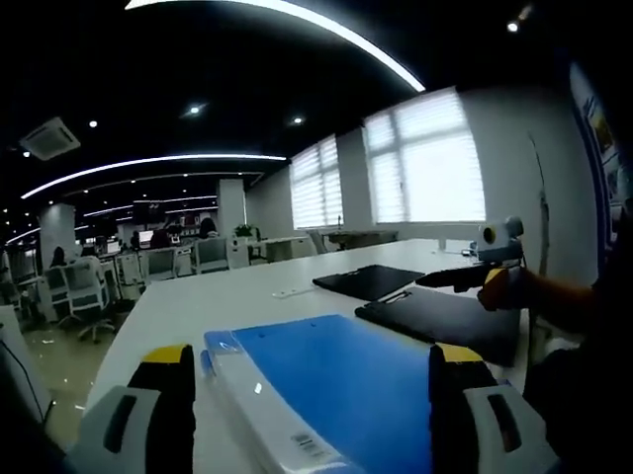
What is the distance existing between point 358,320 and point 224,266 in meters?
2.55

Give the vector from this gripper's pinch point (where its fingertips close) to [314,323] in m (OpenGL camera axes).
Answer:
(0.002, -0.065, -0.194)

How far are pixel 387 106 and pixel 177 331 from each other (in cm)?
342.7

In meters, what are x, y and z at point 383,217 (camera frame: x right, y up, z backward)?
(1.029, 0.489, -3.003)

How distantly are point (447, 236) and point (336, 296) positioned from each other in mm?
2306

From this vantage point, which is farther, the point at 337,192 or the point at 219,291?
the point at 337,192

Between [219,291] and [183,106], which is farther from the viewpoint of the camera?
[183,106]

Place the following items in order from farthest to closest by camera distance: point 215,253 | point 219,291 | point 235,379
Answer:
point 215,253
point 219,291
point 235,379

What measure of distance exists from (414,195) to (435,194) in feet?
1.02

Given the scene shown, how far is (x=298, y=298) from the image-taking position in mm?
559

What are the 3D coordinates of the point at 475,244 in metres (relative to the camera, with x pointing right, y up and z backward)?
(0.980, 0.036, -1.002)

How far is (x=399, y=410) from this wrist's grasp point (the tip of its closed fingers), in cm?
11.4

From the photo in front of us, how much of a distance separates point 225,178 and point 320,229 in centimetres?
370.8

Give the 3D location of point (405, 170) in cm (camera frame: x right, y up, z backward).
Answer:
(124.2, 110.0, -253.8)

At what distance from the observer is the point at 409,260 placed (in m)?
0.96

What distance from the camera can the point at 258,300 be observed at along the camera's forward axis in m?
0.56

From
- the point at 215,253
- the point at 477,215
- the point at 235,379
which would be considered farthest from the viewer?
the point at 215,253

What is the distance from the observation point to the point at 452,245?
1301 millimetres

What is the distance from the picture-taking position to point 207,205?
5.93 meters

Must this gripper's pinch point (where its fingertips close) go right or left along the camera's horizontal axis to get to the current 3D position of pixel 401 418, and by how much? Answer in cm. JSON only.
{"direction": "right", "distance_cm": 7.3}

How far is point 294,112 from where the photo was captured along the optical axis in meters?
2.94

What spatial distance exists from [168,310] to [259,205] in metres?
6.65

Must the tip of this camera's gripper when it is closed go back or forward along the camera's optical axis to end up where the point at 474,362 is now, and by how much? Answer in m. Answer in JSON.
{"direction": "back", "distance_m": 0.062}

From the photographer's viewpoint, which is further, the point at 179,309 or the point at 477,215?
the point at 477,215

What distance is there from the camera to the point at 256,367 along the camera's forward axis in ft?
0.60

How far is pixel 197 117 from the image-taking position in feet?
7.94

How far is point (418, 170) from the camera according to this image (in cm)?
235.8
